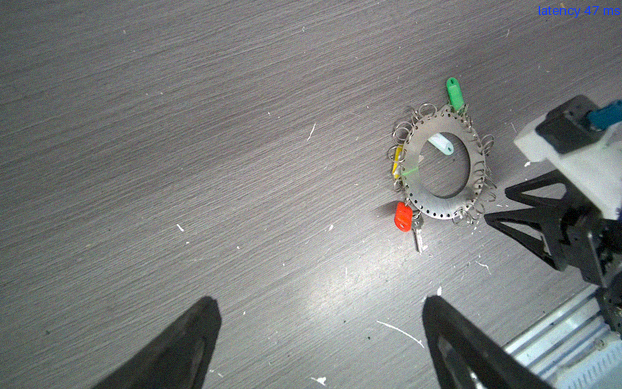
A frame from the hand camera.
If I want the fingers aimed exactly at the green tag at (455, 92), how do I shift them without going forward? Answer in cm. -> 19.8 centimetres to the right, 6.0 centimetres up
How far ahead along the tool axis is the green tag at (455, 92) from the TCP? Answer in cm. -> 26.8 centimetres
